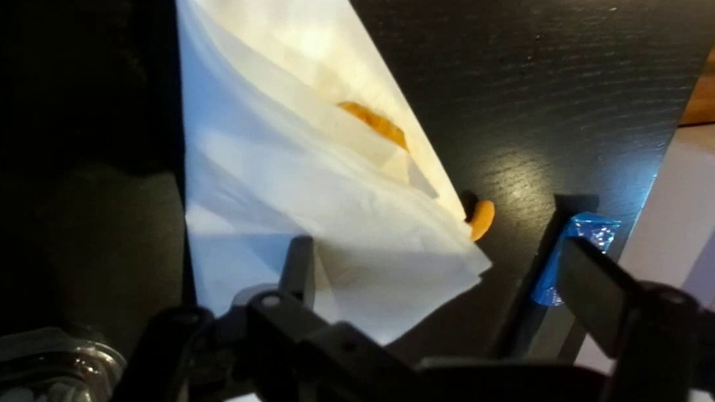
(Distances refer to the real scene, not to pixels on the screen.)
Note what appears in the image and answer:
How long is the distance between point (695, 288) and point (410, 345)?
1.75 metres

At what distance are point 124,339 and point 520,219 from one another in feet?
0.68

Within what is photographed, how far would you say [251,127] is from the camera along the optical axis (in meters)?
0.15

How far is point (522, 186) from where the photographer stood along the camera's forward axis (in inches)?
10.18

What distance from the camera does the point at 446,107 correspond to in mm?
204

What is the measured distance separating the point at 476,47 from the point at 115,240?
0.15 meters

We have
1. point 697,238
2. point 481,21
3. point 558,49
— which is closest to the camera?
point 481,21

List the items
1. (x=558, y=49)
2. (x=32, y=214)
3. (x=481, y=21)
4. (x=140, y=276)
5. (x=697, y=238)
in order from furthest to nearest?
1. (x=697, y=238)
2. (x=558, y=49)
3. (x=481, y=21)
4. (x=140, y=276)
5. (x=32, y=214)

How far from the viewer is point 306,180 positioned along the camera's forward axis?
0.16 meters

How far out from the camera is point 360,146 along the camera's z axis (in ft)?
0.54

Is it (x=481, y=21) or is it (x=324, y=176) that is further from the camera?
(x=481, y=21)

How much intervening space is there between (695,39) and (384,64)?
219mm

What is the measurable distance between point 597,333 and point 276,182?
107 millimetres

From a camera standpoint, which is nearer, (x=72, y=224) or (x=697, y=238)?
(x=72, y=224)

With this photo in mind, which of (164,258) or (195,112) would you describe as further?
(164,258)

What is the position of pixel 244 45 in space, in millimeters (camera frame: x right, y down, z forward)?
(-34, -47, 143)

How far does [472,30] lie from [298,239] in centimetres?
11.1

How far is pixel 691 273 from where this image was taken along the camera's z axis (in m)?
1.62

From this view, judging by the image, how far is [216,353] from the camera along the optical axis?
110mm

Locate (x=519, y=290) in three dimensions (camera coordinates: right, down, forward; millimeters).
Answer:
(103, 57, 307)

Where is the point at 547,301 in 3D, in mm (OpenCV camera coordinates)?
(121, 65, 309)

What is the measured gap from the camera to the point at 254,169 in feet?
0.51

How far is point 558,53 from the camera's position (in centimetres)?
22.6
